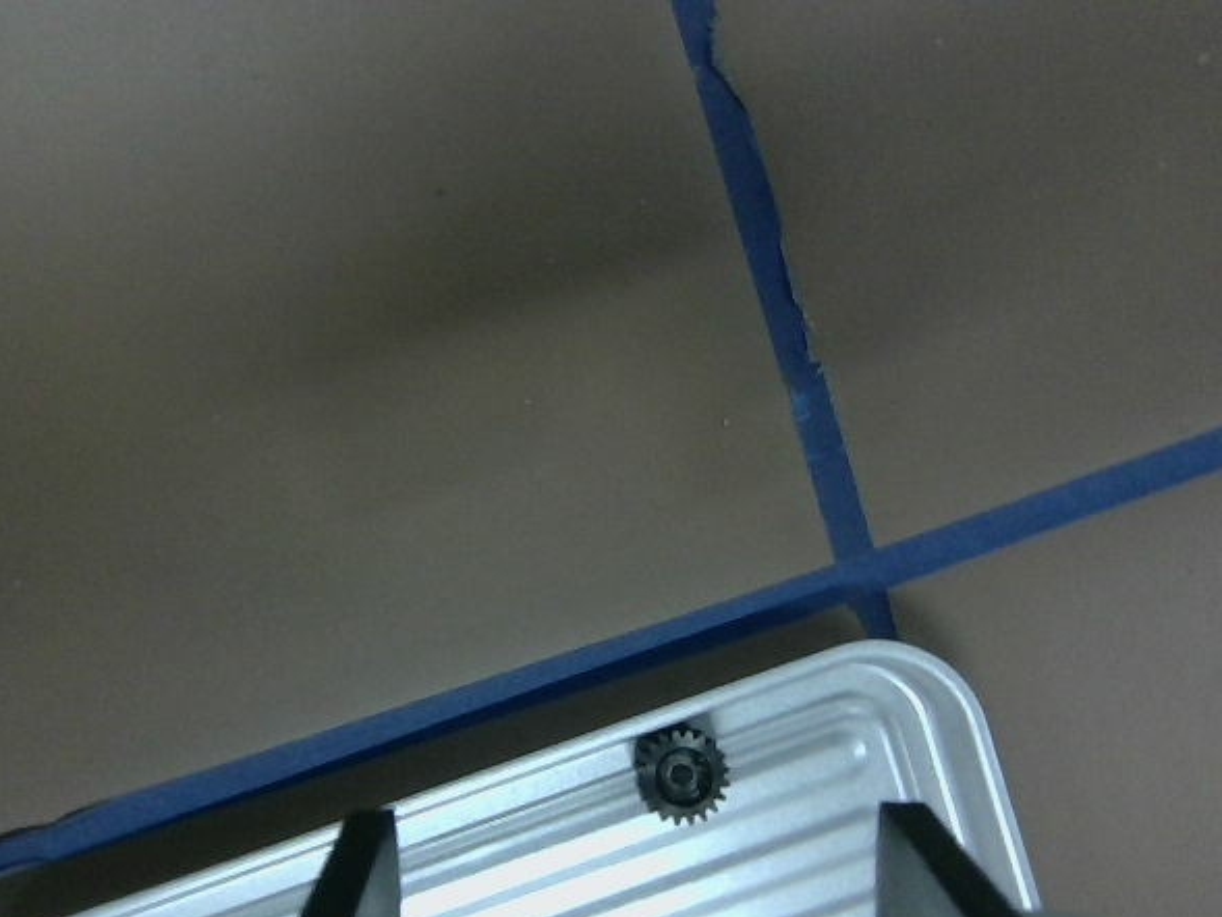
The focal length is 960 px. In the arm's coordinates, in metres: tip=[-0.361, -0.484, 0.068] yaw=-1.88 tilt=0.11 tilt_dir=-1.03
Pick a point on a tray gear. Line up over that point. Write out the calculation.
Tray gear: pixel (681, 774)
Going straight down, the gripper lands at: (598, 749)
Gap right in the image ≈ 0.019 m
Gap up in the image ≈ -0.008 m
Image right, in the arm's axes = (cos(yaw), sin(yaw)) = (cos(-1.88), sin(-1.88)) = (-0.304, -0.953)
Image up, in the arm's axes = (-sin(yaw), cos(yaw)) = (0.953, -0.304)
Move = gap right × image right + gap up × image up = 0.019 × (-0.304, -0.953) + (-0.008) × (0.953, -0.304) = (-0.013, -0.016) m
New position = tip + move = (-0.361, -0.484) + (-0.013, -0.016) = (-0.374, -0.500) m
Distance to move = √((-0.013)² + (-0.016)²) = 0.021 m
Lined up already (within 0.02 m)? 0.021 ≥ 0.02, so no
